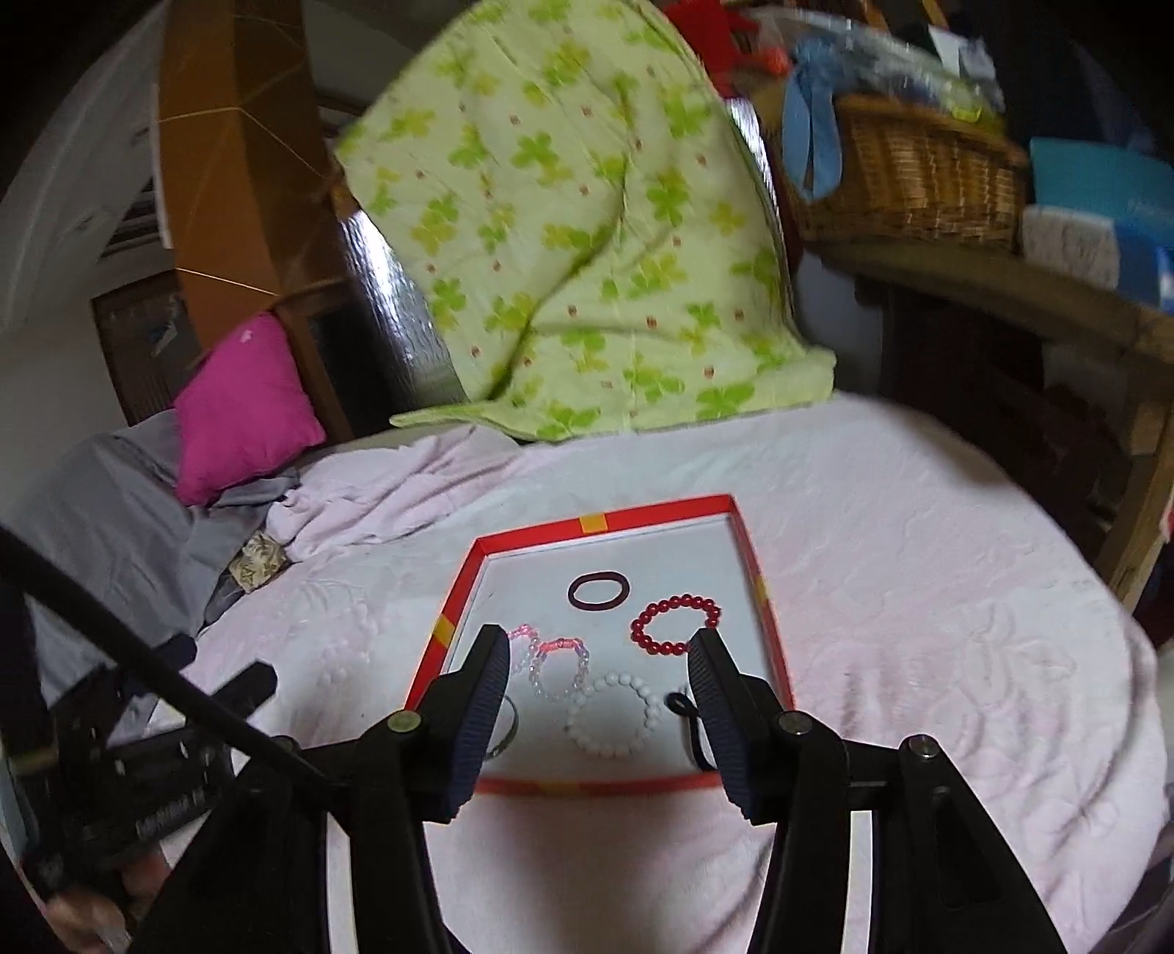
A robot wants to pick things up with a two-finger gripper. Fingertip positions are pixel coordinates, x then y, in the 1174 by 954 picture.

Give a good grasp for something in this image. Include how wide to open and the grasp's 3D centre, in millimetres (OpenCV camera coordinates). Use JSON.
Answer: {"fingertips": [[422, 640], [483, 613]], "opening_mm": 63, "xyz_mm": [-130, 100, 388]}

